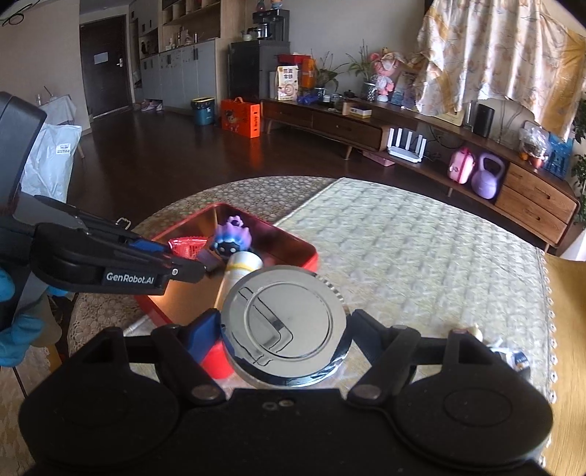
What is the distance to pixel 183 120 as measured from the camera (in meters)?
2.946

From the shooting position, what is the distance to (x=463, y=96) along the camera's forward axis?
4.097 ft

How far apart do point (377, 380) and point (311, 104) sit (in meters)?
2.242

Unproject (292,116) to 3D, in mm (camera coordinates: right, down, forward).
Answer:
(35, -1085, 2040)

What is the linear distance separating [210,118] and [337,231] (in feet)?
8.991

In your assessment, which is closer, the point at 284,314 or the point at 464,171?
the point at 284,314

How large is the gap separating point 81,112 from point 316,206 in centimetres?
434.7

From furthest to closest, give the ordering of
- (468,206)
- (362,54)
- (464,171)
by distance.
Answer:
(362,54) → (468,206) → (464,171)

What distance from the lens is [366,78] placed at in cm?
162.9

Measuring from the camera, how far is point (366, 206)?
0.524 metres

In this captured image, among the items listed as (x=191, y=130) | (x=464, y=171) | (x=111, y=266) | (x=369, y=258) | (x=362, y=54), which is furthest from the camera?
(x=191, y=130)

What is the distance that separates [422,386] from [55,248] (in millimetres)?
144

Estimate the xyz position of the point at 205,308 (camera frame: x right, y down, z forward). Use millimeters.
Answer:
(-103, 74, 329)

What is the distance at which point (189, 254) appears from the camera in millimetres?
223

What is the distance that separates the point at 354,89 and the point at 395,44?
53.8 cm

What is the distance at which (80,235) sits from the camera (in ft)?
0.372

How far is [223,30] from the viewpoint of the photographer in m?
2.091

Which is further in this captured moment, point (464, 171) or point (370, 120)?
point (370, 120)

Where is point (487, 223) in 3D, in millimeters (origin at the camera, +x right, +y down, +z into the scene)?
(464, -62, 508)

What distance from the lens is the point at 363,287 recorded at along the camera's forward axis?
0.364 metres

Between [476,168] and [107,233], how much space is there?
5.884ft

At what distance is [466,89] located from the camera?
3.960 ft

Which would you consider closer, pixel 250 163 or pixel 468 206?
pixel 468 206
